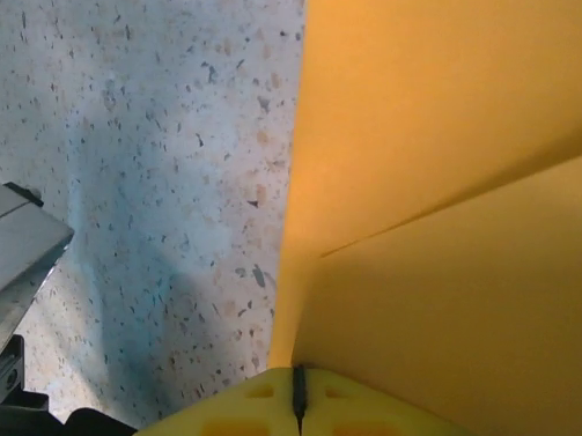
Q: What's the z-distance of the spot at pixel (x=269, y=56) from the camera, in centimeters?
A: Around 8.7 centimeters.
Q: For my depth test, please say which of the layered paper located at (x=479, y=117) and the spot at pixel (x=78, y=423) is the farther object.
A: Farther: the spot at pixel (x=78, y=423)
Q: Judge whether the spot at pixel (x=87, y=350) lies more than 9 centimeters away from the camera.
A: yes
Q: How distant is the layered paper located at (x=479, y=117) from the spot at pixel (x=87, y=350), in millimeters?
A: About 169 millimeters, straight-line.
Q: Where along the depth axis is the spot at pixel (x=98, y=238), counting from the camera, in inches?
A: About 6.0 inches.
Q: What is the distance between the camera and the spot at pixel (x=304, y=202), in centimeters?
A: Depth: 8.6 centimeters.
